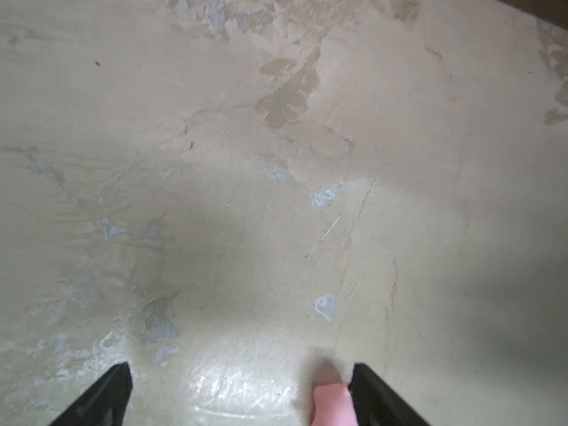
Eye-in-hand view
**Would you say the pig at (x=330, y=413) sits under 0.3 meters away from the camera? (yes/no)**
Yes.

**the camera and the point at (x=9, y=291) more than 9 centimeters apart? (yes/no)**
Yes.

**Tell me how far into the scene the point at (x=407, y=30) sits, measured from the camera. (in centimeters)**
23.6 centimeters.

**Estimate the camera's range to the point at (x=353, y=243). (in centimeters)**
19.5 centimeters.

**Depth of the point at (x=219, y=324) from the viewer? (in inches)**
6.1 inches.

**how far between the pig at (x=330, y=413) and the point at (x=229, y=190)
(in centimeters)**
13.6 centimeters.

